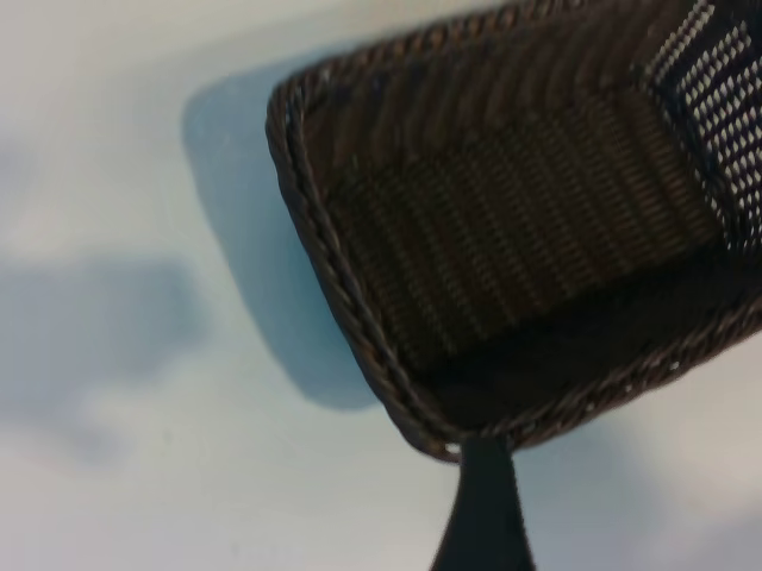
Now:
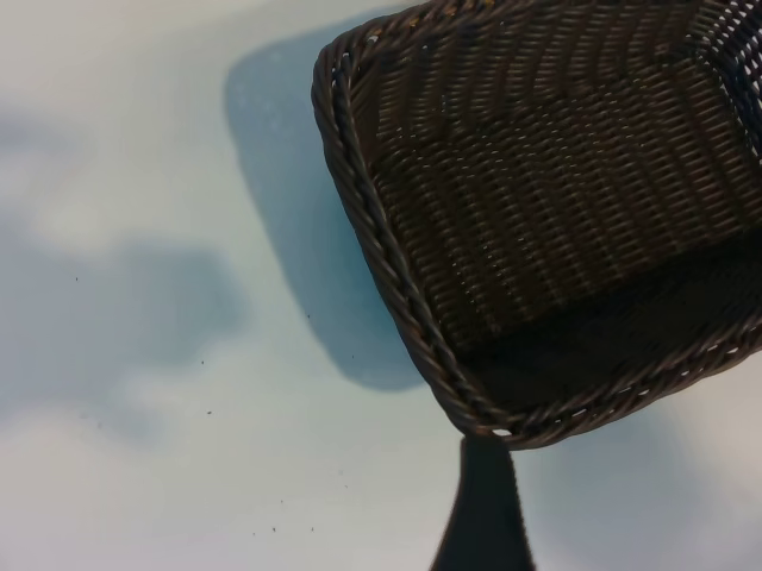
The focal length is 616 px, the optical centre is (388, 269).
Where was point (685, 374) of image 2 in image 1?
[628, 389]
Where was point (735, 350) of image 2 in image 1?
[676, 365]
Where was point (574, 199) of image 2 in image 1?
[525, 222]
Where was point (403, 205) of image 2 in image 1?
[358, 230]
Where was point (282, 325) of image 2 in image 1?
[243, 350]
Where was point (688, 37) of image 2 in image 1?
[632, 68]
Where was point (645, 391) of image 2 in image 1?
[591, 406]
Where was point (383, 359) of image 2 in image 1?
[343, 382]
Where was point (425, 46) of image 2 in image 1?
[376, 82]
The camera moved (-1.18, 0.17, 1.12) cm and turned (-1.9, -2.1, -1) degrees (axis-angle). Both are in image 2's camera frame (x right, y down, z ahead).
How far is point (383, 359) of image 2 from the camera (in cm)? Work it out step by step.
Match in image 1: (343, 382)
Lens distortion: small
With the camera's turn undone = (343, 382) rotated by (1.9, 2.1, 1) degrees = (364, 360)
Disparity in x = 364 - 383 = -19 px
Pixels from centre = 364 - 388 = -24 px
Depth = (focal length * move right - pixels from centre * move ahead) / disparity = (616 * (-1.18) - (-24) * 1.12) / (-19) = (-726.88 - (-26.88)) / (-19) = -700 / (-19) = 36.8 cm
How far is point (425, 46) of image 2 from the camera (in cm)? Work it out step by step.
Match in image 1: (376, 82)
Lens distortion: small
With the camera's turn undone = (376, 82) rotated by (1.9, 2.1, 1) degrees = (402, 59)
Disparity in x = 402 - 425 = -23 px
Pixels from centre = 402 - 388 = 14 px
Depth = (focal length * move right - pixels from centre * move ahead) / disparity = (616 * (-1.18) - 14 * 1.12) / (-23) = (-726.88 - 15.68) / (-23) = -742.56 / (-23) = 32.3 cm
